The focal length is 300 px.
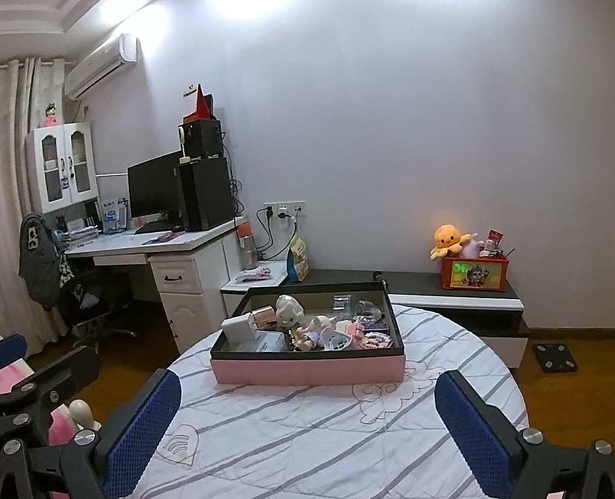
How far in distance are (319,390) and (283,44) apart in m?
1.720

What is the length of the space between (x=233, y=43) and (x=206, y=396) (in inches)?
73.75

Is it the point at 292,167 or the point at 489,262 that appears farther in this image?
the point at 292,167

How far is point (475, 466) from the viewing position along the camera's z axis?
0.065m

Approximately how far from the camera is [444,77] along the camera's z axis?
1.249 m

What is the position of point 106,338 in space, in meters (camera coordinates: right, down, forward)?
(-1.520, 0.628, 1.870)

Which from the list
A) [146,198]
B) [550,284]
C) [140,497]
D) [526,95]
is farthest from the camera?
[146,198]

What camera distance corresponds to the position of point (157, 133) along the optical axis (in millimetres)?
1823

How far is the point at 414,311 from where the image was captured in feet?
1.907

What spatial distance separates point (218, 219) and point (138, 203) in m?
0.708

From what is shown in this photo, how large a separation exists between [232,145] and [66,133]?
1.569 meters

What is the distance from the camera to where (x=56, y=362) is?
9.6 cm

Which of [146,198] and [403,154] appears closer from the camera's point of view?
[403,154]

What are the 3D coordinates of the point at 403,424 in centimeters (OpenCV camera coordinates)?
(11.9, 20.9, 31.3)

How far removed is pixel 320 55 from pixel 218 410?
165.2 cm

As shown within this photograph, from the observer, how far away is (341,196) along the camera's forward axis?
1594 millimetres

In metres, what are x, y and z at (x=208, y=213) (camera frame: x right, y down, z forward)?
(-0.512, -0.193, 1.531)

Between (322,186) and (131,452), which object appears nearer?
(131,452)

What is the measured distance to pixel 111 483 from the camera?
1.97 inches

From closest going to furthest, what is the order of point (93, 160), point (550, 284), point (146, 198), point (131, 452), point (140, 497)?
point (131, 452) < point (140, 497) < point (550, 284) < point (146, 198) < point (93, 160)

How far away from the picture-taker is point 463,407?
0.081m

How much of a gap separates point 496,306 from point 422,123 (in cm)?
93.4

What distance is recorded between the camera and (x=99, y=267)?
67.11 inches
